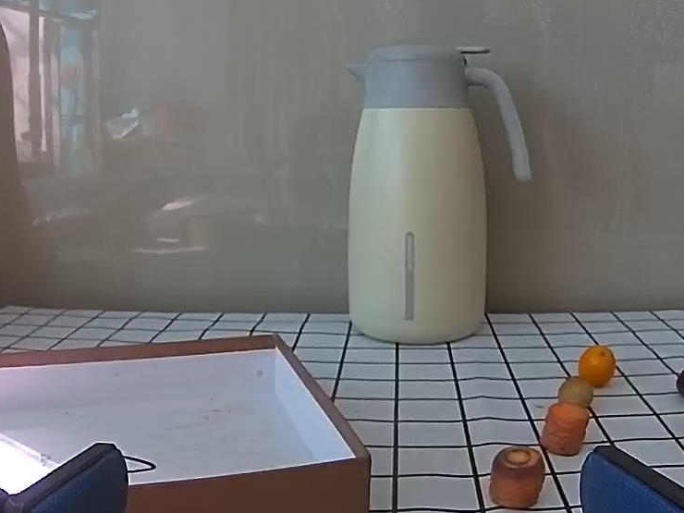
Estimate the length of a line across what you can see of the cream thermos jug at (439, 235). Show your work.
Physical size ≈ 27.2 cm
Opposite edges: (439, 47), (439, 342)
Size in the image = 342 − 47 = 295 px
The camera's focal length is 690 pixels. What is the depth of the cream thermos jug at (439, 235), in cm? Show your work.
Depth = focal length × physical size / size in the image = 690 × 27.2 / 295 = 63.6 cm
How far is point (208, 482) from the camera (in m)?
0.30
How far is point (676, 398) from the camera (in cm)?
49.4
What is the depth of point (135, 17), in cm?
73.6
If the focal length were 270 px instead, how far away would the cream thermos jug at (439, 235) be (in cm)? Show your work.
Depth = focal length × physical size / size in the image = 270 × 27.2 / 295 = 24.9 cm
